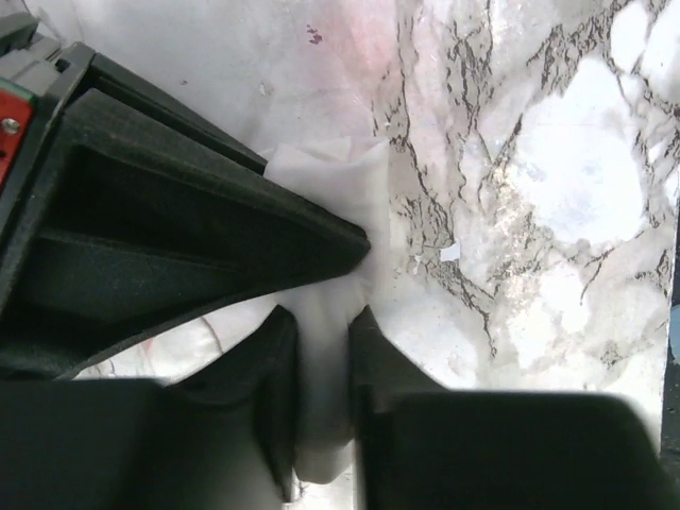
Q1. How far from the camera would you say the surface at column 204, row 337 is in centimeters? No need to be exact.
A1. 16 cm

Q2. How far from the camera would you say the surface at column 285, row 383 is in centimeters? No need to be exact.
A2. 9 cm

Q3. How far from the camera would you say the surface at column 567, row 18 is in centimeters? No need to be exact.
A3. 12 cm

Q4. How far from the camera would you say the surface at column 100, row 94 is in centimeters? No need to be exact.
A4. 8 cm

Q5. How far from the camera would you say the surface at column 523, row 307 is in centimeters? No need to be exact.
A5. 15 cm

